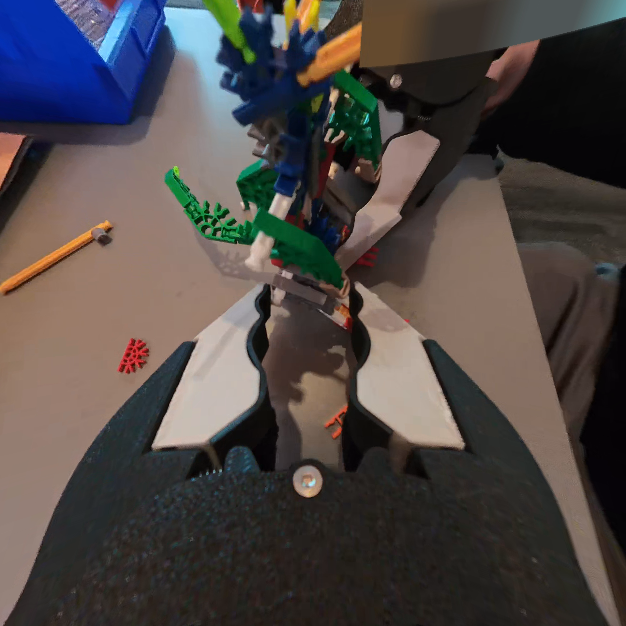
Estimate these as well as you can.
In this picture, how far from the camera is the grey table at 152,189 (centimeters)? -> about 22.8cm
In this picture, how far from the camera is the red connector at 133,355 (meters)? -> about 0.174m
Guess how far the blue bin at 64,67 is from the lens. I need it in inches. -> about 8.1in
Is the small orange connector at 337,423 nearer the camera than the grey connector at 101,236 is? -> yes
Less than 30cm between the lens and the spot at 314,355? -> yes
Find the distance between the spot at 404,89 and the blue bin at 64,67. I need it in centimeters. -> about 26.5cm
